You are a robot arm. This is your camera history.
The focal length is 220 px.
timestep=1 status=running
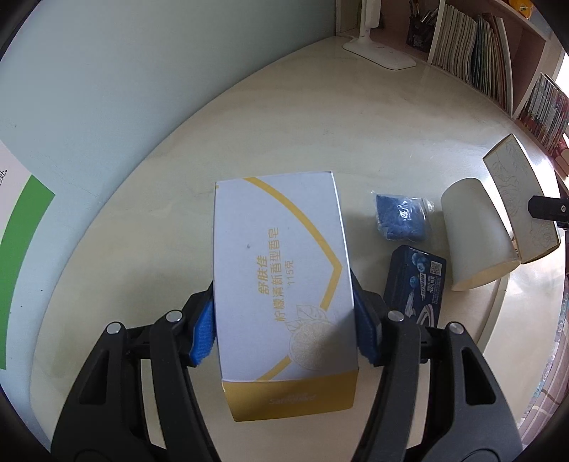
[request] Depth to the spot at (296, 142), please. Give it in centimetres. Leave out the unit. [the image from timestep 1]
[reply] 23.7
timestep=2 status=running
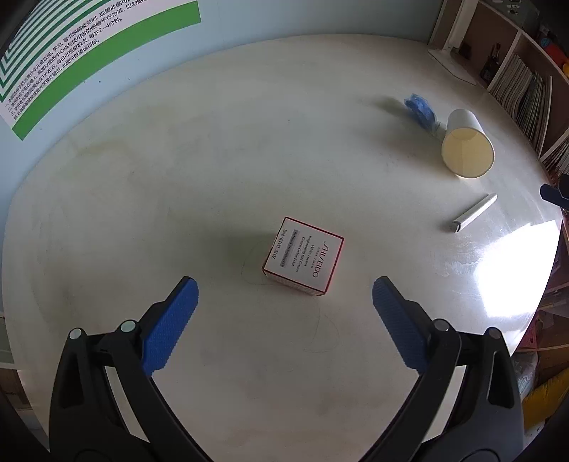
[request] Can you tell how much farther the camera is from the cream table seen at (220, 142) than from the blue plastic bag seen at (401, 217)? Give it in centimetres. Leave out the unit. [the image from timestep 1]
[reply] 8.8
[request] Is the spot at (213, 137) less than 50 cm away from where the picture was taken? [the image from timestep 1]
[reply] Yes.
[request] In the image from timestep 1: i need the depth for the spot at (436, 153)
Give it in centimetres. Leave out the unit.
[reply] 21.8
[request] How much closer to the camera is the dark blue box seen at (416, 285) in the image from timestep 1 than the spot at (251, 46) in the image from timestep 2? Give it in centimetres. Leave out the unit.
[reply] 19.5
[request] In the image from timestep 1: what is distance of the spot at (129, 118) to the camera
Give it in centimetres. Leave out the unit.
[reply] 21.6
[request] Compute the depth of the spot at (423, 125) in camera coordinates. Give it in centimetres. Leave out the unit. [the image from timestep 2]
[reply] 24.1
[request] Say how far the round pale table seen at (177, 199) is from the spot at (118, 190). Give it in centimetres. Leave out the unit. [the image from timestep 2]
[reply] 9.8
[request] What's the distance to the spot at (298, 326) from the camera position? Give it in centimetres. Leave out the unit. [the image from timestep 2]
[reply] 16.1
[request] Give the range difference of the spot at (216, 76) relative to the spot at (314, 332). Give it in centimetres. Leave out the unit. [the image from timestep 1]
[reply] 21.2
